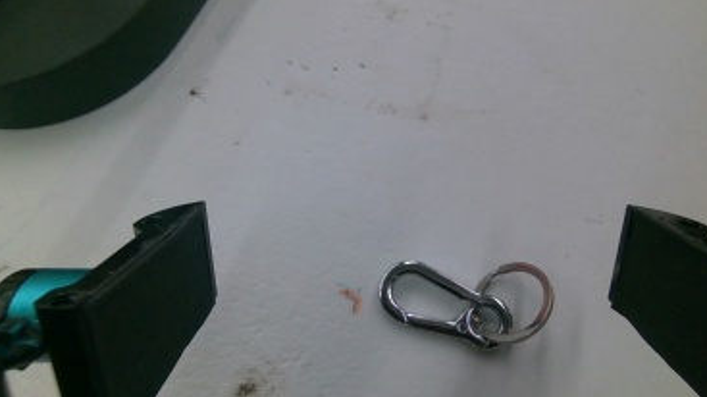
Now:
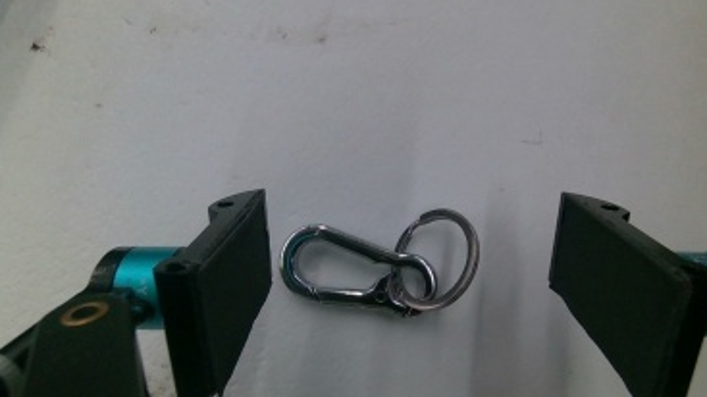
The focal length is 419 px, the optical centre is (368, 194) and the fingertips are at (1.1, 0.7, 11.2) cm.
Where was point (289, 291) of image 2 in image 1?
[383, 314]
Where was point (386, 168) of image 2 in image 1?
[471, 225]
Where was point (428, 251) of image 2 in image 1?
[503, 296]
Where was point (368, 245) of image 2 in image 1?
[455, 283]
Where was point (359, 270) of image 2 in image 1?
[444, 304]
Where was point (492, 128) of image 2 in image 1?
[561, 204]
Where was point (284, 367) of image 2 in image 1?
[372, 378]
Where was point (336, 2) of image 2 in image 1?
[437, 91]
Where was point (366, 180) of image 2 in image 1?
[454, 231]
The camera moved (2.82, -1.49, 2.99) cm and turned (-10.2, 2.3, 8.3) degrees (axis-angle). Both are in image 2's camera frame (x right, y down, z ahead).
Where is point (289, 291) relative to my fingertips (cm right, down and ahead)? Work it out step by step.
In image 1: (383, 314)
Lens distortion: small
Corrected for the turn = (383, 314) rotated by (10.2, -2.3, -8.3) degrees = (377, 234)
Shift in x = 377 − 289 = 88 px
Pixels from centre = 377 − 368 = 9 px
Depth = (focal length × move right − pixels from centre × move ahead) ÷ shift = (419 × 2.82 − 9 × 2.99) ÷ 88 = (1181.58 − 26.91) ÷ 88 = 1154.67 ÷ 88 = 13.1 cm
Right of the camera = (x − centre x) × depth ÷ focal length = (289 − 368) × 13.1 ÷ 419 = -2.5 cm
Down from the camera = (y − centre y) × depth ÷ focal length = (291 − 194) × 13.1 ÷ 419 = 3.0 cm
From the fingertips = (right, down, depth) − fingertips = (-2.5, 3.0, 13.1) − (1.1, 0.7, 11.2) = (-3.6, 2.3, 1.9) cm
Would the fingertips close on that exact spot? no
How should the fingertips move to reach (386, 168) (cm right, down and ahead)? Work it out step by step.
In image 1: (471, 225)
Lens distortion: small
Corrected for the turn = (471, 225) rotated by (10.2, -2.3, -8.3) degrees = (452, 137)
Shift in x = 452 − 386 = 66 px
Pixels from centre = 452 − 368 = 84 px
Depth = (focal length × move right − pixels from centre × move ahead) ÷ shift = (419 × 2.82 − 84 × 2.99) ÷ 66 = (1181.58 − 251.16) ÷ 66 = 930.42 ÷ 66 = 14.1 cm
Right of the camera = (x − centre x) × depth ÷ focal length = (386 − 368) × 14.1 ÷ 419 = 0.6 cm
Down from the camera = (y − centre y) × depth ÷ focal length = (168 − 194) × 14.1 ÷ 419 = -0.9 cm
From the fingertips = (right, down, depth) − fingertips = (0.6, -0.9, 14.1) − (1.1, 0.7, 11.2) = (-0.5, -1.6, 2.9) cm
Would the fingertips close on that exact spot? no
